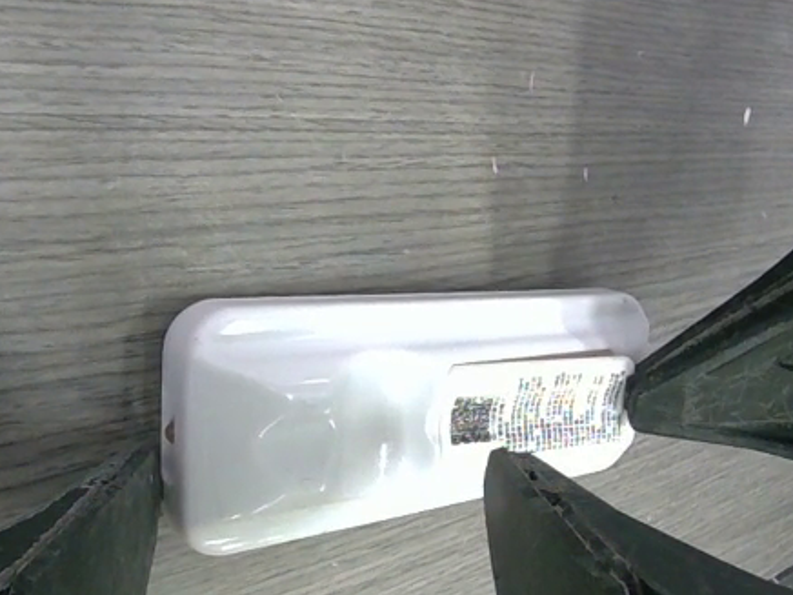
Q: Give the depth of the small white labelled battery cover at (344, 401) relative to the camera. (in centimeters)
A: 15.5 centimeters
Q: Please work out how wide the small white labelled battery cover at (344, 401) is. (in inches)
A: 1.8 inches
